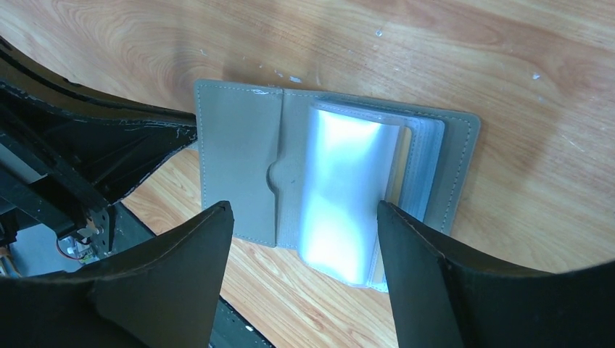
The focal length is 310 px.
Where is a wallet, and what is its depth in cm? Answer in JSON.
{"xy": [308, 152], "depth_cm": 15.9}
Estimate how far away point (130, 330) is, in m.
0.06
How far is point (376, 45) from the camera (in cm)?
15.2
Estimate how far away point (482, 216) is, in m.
0.15
